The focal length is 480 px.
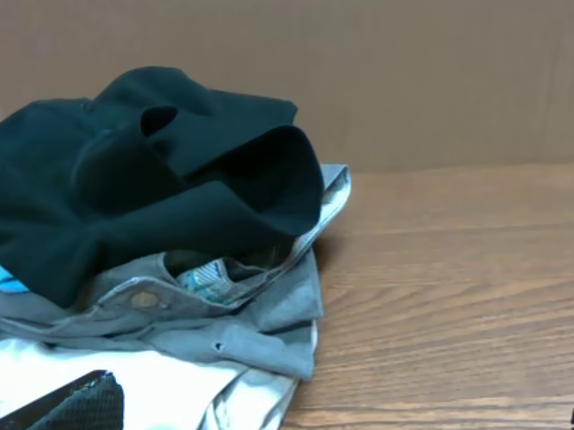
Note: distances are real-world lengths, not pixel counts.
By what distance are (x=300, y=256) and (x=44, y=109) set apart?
210 mm

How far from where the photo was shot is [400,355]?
1.066ft

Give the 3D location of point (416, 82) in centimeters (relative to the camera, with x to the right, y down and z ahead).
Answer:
(15.2, -15.5, 54.9)

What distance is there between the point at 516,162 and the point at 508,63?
12.8 centimetres

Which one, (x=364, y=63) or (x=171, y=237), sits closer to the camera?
(x=171, y=237)

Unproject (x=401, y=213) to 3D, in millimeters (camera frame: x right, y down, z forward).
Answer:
(124, -2, 505)

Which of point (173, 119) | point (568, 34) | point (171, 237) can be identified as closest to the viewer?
point (171, 237)

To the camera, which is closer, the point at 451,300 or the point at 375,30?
the point at 451,300

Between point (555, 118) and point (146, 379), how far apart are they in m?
0.53

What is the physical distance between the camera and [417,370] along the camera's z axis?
0.31 metres

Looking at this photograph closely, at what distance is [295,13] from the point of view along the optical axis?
527mm

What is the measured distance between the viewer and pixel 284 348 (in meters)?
0.29

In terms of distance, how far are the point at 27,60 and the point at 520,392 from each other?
616mm

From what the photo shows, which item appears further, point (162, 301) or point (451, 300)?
point (451, 300)

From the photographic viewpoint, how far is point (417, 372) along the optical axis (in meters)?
0.31

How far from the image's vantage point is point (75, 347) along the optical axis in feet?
1.02

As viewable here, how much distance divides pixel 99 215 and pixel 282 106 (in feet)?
0.57

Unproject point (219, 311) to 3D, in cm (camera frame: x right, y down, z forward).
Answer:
(-4.0, 5.9, 29.7)

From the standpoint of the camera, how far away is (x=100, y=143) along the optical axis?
0.30 m

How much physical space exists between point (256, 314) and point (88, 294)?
97 millimetres

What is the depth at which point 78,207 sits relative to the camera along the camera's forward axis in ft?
0.99

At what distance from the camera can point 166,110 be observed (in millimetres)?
299

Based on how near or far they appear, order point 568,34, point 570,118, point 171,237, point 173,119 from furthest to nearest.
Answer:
1. point 570,118
2. point 568,34
3. point 173,119
4. point 171,237
